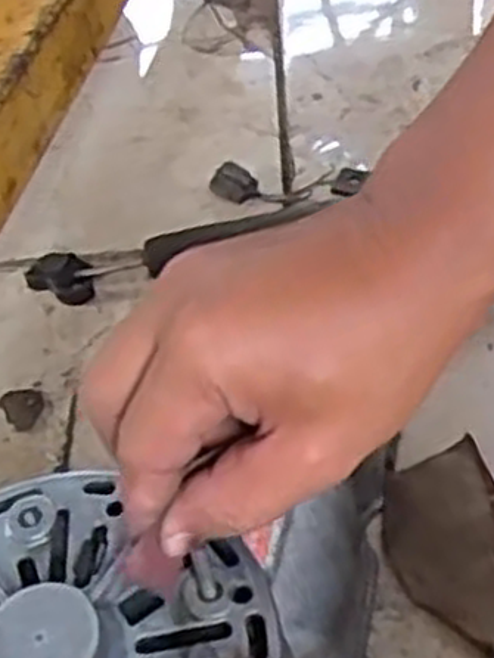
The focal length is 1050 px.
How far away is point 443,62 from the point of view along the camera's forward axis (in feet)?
2.813

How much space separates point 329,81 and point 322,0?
127 mm

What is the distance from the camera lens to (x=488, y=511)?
1.979ft

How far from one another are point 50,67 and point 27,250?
146 millimetres

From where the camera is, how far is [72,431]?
658 mm

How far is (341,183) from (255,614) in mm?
473

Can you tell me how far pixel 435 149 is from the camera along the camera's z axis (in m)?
0.302

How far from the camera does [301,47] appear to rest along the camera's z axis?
0.898 m

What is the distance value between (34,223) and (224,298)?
1.695ft

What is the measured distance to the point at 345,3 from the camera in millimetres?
937

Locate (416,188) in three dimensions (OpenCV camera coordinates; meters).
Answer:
(0.049, -0.041, 0.301)

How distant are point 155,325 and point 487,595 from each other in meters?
0.328

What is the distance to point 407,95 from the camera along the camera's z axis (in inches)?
32.88

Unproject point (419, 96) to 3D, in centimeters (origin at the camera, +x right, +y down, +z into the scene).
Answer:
(13.9, -18.8, 83.4)

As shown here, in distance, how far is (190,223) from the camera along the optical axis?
0.756 meters

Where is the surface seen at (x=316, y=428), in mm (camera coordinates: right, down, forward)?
(19, 27, 294)

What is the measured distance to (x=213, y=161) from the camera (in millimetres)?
813

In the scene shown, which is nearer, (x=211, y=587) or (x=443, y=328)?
(x=443, y=328)

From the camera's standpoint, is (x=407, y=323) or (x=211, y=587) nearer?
(x=407, y=323)

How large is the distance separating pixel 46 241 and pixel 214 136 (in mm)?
164
